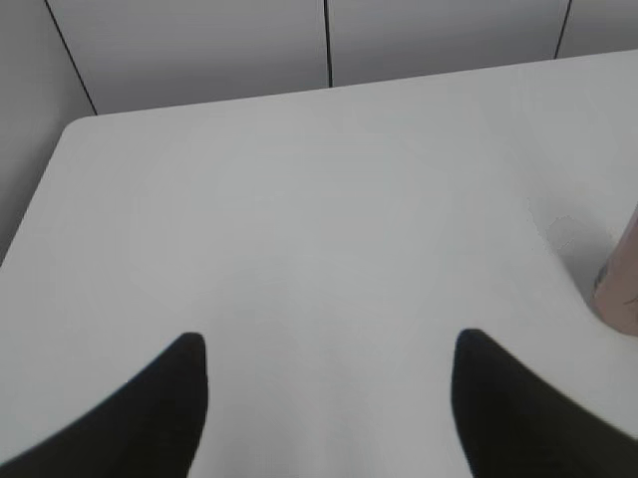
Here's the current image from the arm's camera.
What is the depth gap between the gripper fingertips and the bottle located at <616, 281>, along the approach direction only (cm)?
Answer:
25.9
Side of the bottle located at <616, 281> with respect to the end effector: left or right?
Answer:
right
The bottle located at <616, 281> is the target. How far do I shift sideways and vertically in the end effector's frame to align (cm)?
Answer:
23.6 to the right, 11.2 down
